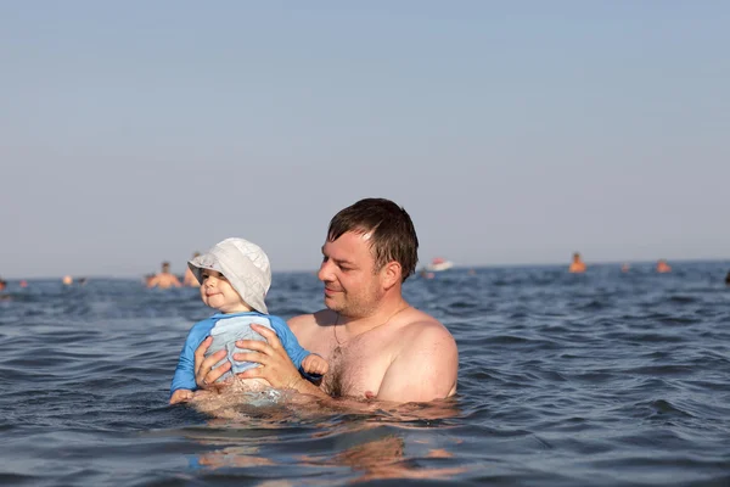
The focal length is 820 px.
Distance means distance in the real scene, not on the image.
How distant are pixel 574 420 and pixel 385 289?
1.62 metres

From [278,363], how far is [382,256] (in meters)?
1.05

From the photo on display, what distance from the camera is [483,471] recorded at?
4199mm

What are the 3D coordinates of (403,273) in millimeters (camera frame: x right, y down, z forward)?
(281, 219, 6008)

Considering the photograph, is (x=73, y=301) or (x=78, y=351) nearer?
(x=78, y=351)

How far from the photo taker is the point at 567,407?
20.7 ft

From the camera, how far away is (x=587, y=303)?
66.2ft

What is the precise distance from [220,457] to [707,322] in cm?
1128

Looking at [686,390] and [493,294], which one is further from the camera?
[493,294]

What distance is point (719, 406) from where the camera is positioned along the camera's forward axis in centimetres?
636

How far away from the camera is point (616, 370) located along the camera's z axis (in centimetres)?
836

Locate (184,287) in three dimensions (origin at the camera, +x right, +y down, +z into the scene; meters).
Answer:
(-8.43, 2.07, 38.19)

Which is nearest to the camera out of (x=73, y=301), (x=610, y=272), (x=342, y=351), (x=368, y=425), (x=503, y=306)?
(x=368, y=425)

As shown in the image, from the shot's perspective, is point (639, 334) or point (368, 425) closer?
point (368, 425)

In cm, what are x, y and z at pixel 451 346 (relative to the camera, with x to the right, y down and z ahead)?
(61, 72, 572)

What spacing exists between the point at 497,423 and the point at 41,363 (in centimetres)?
602

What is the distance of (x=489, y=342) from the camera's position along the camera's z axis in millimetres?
11250

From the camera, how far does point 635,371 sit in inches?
324

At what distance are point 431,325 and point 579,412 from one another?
133 cm

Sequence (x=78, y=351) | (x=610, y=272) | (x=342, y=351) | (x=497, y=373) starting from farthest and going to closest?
(x=610, y=272) → (x=78, y=351) → (x=497, y=373) → (x=342, y=351)

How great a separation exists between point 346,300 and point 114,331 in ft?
29.3

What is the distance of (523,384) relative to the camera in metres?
7.64

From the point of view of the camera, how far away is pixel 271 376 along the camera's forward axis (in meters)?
5.44
